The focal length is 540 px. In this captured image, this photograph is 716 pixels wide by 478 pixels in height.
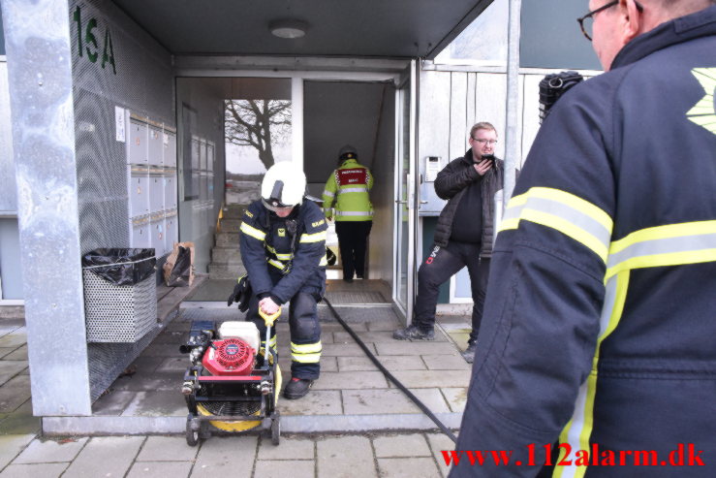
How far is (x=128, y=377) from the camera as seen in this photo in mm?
3926

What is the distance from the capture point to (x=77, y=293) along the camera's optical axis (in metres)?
3.10

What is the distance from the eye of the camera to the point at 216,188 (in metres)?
8.20

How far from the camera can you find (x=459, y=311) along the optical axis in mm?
5863

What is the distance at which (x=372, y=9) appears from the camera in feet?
13.5

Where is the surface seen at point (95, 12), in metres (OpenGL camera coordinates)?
(-1.69, 1.46, -3.49)

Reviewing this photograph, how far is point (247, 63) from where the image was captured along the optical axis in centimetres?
543

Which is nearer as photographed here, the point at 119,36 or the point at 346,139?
the point at 119,36

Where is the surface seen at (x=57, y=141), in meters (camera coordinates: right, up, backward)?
(-1.66, 0.54, -2.99)

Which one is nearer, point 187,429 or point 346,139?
point 187,429

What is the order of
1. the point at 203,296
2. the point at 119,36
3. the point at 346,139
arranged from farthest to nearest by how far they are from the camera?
the point at 346,139 → the point at 203,296 → the point at 119,36

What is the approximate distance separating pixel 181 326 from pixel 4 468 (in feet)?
7.87

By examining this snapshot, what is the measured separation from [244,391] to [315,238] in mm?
1089

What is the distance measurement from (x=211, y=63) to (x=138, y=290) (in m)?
2.94

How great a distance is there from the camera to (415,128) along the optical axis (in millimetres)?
4910

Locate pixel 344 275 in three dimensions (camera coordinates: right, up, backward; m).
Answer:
(-0.19, -0.52, -7.61)

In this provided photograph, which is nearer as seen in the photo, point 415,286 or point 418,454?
point 418,454

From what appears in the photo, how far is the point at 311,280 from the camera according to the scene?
12.2ft

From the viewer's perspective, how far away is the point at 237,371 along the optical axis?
116 inches

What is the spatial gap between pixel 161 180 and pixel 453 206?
2.68 m

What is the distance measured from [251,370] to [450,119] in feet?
11.7

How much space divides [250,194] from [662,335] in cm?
848

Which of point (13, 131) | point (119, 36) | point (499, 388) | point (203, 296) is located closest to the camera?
point (499, 388)
